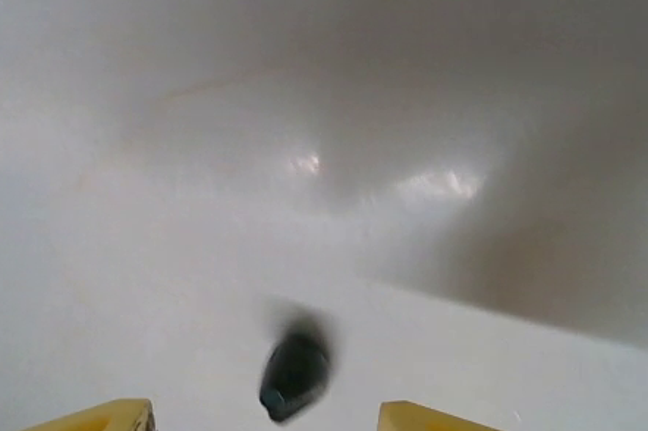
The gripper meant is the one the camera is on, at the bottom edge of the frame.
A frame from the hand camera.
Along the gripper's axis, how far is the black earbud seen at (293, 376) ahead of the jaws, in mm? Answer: 25 mm
